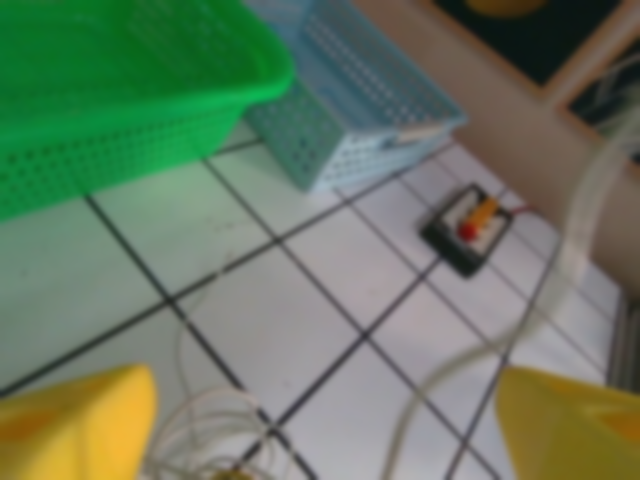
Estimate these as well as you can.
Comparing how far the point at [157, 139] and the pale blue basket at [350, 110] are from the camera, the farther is the pale blue basket at [350, 110].
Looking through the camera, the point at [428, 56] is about sixty-three centimetres away.
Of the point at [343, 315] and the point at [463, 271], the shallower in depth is the point at [343, 315].
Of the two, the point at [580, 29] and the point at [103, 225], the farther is the point at [580, 29].
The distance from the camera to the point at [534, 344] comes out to thirty-eight centimetres.
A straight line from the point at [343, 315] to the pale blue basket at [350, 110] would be thirty centimetres long.
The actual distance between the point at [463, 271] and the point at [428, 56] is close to forty-one centimetres.
